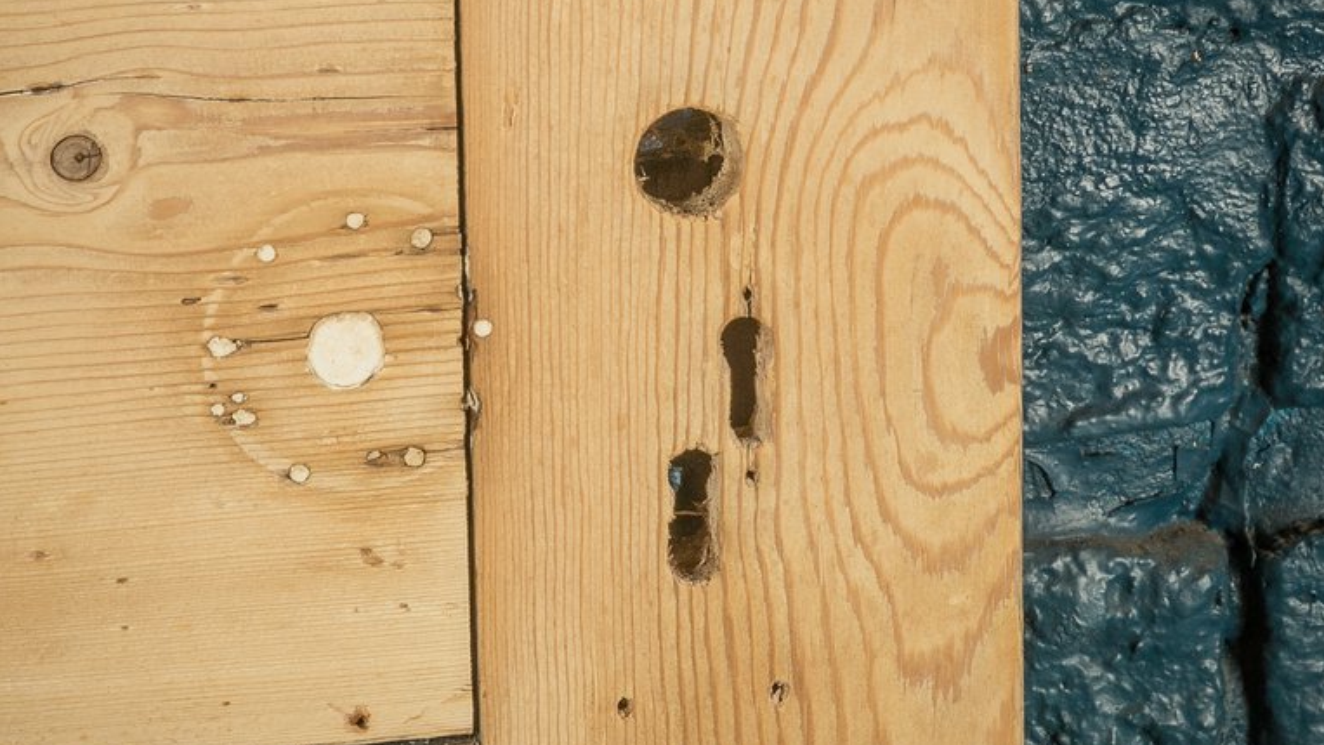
> What's the spatial distance between the round drilled hole @ (688, 162) and point (1120, 556)?
[A] 0.155 meters
[B] 0.223 meters
A
> depth of the round drilled hole @ (688, 162)
[A] 0.226 meters
[B] 0.419 meters
B
> Next: point (445, 558) or point (1120, 556), which is closer to the camera?
[A] point (1120, 556)
[B] point (445, 558)
B
